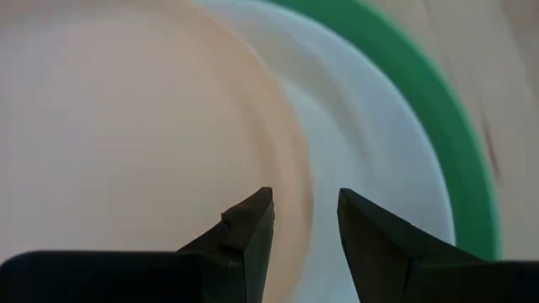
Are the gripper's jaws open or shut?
open
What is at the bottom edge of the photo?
black gripper fingers
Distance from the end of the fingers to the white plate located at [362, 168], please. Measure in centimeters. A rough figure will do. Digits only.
5
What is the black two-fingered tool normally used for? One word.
gripping
